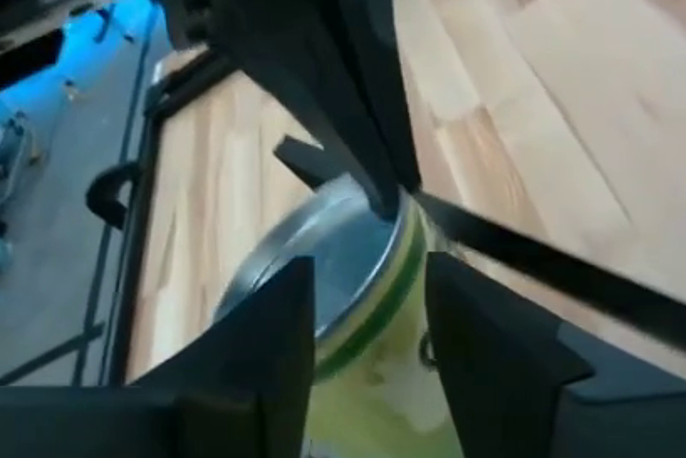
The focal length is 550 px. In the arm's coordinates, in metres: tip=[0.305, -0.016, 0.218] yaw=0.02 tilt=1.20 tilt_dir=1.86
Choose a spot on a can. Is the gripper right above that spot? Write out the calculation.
Can: pixel (379, 418)
Where the gripper would land: (398, 308)
Error right in the image ≈ -0.016 m
Error up in the image ≈ -0.015 m
Image right, in the arm's axes = (cos(yaw), sin(yaw)) = (cos(0.02), sin(0.02)) = (1.000, 0.020)
Image up, in the arm's axes = (-sin(yaw), cos(yaw)) = (-0.020, 1.000)
Move = error right × image right + error up × image up = -0.016 × (1.000, 0.020) + (-0.015) × (-0.020, 1.000) = (-0.016, -0.015) m
Goal = tip + move = (0.305, -0.016) + (-0.016, -0.015) = (0.289, -0.031) m
Length of the move = √((-0.016)² + (-0.015)²) = 0.022 m
Lined up (within 0.02 m)? 0.022 ≥ 0.02, so no
